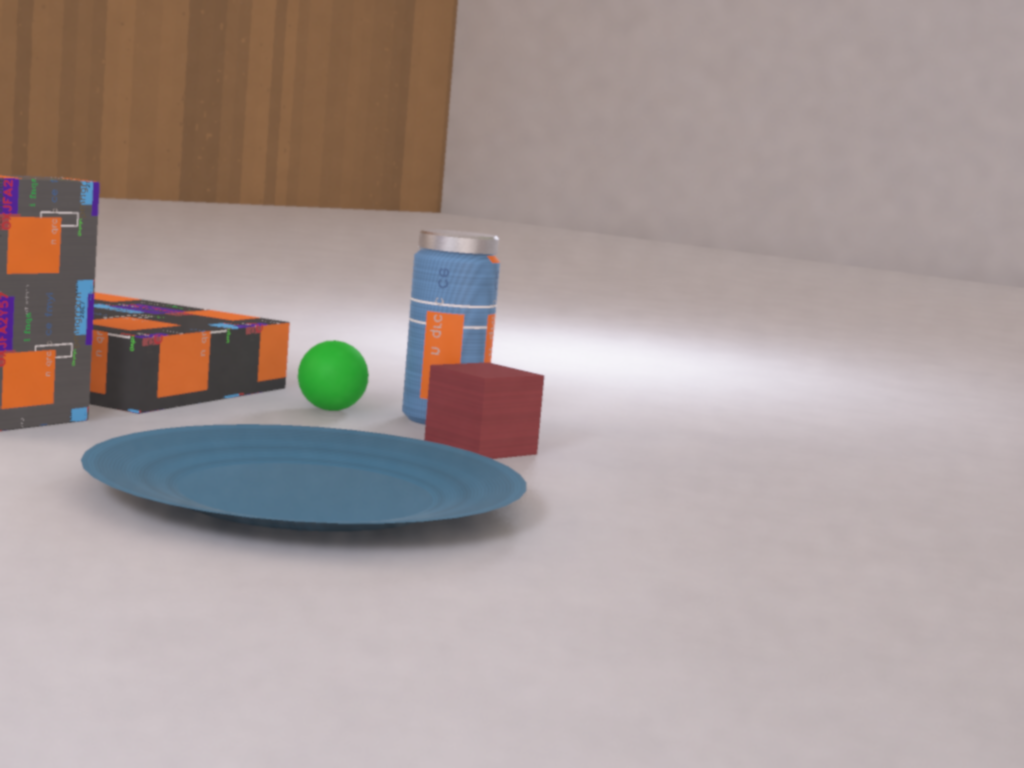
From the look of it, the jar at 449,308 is 46 in from the camera.
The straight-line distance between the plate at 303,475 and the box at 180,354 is 10 in.
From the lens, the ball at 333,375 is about 46 in away.
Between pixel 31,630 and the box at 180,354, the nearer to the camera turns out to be pixel 31,630.
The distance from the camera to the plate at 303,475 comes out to 37 in.
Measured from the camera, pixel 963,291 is 136 in away.
